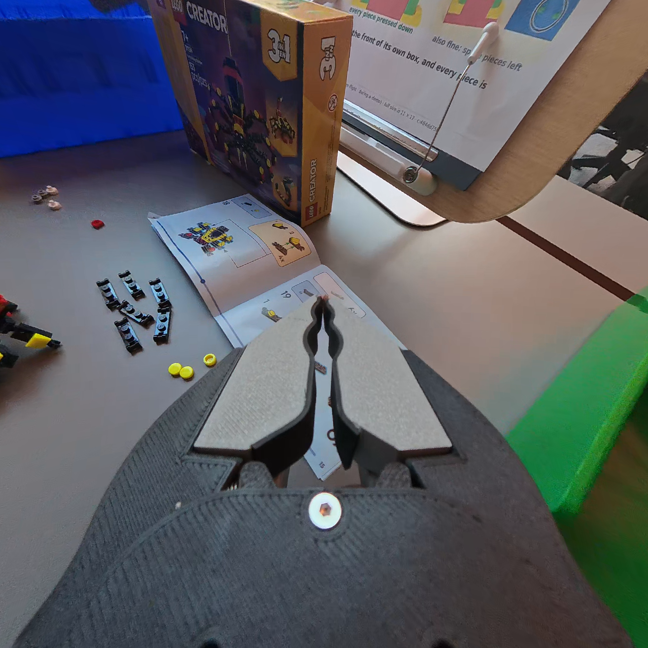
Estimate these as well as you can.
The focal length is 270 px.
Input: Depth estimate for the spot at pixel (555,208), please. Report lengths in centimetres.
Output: Estimated at 33.2 centimetres.
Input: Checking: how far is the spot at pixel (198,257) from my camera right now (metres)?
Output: Somewhere near 0.210 metres.
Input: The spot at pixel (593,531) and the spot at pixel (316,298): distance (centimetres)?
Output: Looks like 19.7 centimetres.
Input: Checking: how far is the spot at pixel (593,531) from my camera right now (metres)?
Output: Estimated at 0.148 metres.
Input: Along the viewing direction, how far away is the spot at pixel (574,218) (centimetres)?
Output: Somewhere near 32.4 centimetres.
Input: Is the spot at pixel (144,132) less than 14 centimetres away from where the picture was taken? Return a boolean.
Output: false
